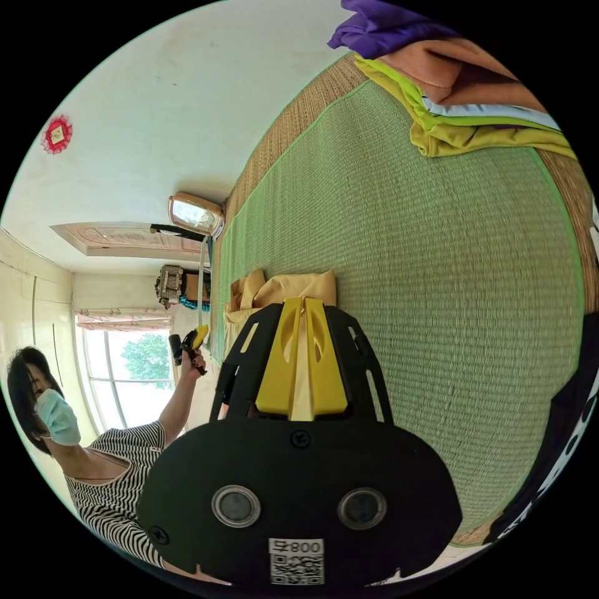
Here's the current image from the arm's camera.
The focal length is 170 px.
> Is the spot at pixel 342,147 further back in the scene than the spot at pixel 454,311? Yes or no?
yes
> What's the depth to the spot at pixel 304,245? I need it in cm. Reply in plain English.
The image puts the spot at pixel 304,245 at a depth of 25.4cm.
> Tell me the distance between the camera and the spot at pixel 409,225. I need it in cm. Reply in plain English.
The camera is separated from the spot at pixel 409,225 by 13.0cm.
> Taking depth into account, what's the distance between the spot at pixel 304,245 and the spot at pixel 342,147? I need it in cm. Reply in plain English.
Taking depth into account, the spot at pixel 304,245 and the spot at pixel 342,147 are 15.7cm apart.
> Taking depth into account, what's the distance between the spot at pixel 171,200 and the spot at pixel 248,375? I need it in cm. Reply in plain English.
The distance from the spot at pixel 171,200 to the spot at pixel 248,375 is 99.3cm.
